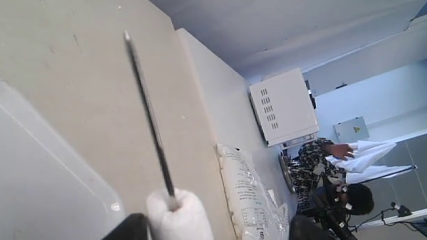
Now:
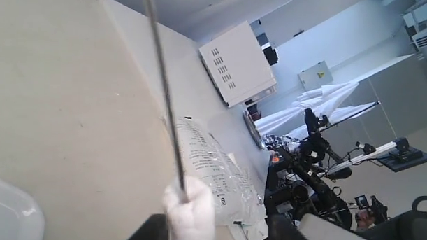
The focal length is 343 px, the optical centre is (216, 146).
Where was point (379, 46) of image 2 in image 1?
[420, 111]
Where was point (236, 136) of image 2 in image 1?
[271, 175]
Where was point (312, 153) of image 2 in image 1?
[347, 205]
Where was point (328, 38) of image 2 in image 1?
[369, 95]
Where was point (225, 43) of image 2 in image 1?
[275, 84]
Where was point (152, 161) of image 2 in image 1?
[204, 183]
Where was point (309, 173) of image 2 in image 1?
[341, 225]
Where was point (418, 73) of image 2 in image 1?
out of view
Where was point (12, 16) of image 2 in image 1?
[117, 37]
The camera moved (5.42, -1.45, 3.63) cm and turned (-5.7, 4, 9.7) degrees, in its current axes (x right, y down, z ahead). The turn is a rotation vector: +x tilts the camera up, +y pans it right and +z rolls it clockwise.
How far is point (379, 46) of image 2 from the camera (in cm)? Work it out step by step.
In image 1: (420, 111)
Lens distortion: small
With the camera's turn undone = (420, 111) rotated by (5.7, -4, -9.7) degrees = (381, 47)
Parallax in x = 381 - 379 = 2 px, too small to triangulate
Estimated depth ≈ 530.7 cm
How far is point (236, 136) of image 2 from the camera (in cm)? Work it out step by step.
In image 1: (271, 175)
Lens distortion: small
With the camera's turn undone = (271, 175) rotated by (5.7, -4, -9.7) degrees = (248, 133)
Parallax in x = 248 - 236 = 12 px
Pixels from centre = 248 - 216 = 32 px
Depth = (focal length × move right - pixels from centre × move ahead) / parallax = (343 × 5.42 - 32 × 3.63) / 12 = (1859.06 - 116.16) / 12 = 1742.9 / 12 = 145.2 cm
